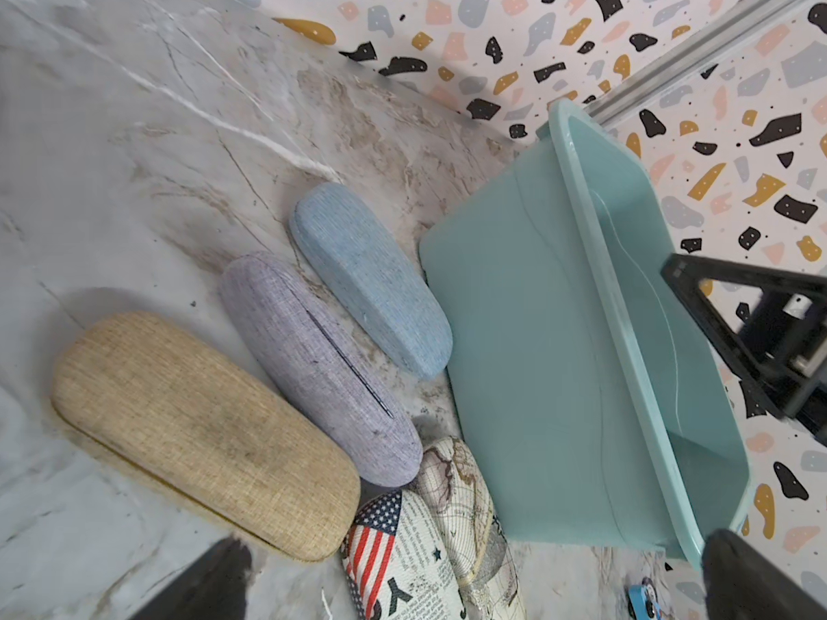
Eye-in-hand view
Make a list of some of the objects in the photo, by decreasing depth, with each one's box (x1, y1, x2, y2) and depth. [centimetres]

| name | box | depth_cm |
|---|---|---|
| small blue object | [290, 183, 453, 379] | 32.0 |
| teal plastic bin | [420, 101, 752, 569] | 30.7 |
| printed fabric pouch | [220, 253, 422, 488] | 24.6 |
| printed fabric pouch | [52, 312, 361, 562] | 20.3 |

